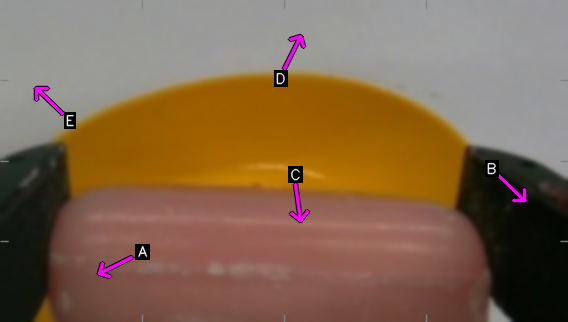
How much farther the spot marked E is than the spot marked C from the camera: 10.3 centimeters.
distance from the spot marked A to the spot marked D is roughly 15.9 centimeters
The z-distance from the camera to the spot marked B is 8.3 centimeters.
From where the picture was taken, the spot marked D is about 21.0 centimeters away.
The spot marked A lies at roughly 7.3 centimeters from the camera.
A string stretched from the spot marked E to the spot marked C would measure 15.0 centimeters.
